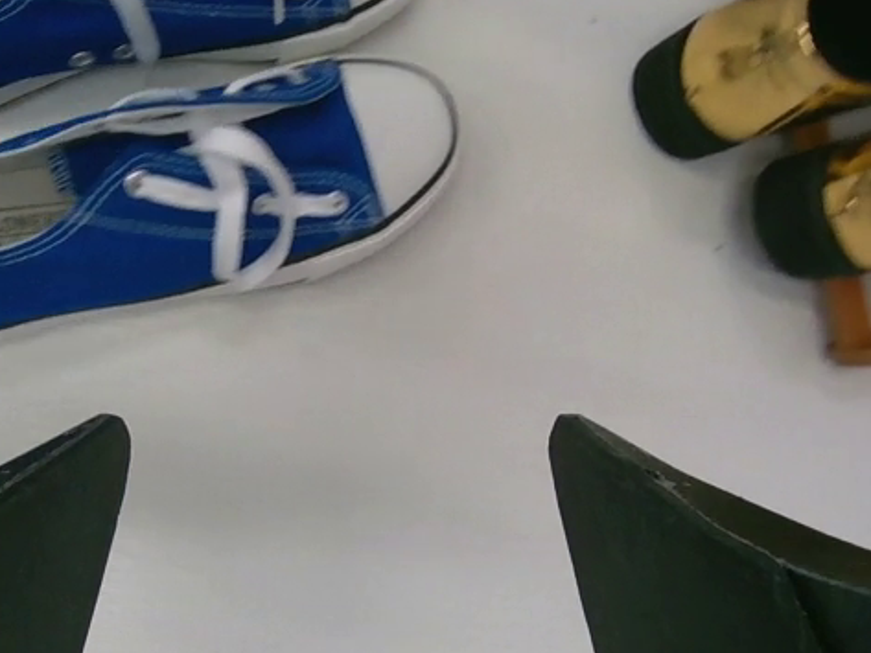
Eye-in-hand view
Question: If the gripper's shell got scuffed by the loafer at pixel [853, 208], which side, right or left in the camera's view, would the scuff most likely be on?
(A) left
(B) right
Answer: (B)

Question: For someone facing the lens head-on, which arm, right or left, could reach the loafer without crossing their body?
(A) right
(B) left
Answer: (B)

